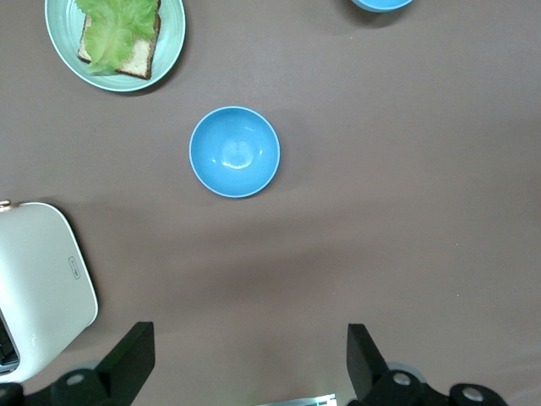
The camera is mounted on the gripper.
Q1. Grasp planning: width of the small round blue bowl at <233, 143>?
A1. 13.5 cm

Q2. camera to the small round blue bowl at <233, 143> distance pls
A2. 52.1 cm

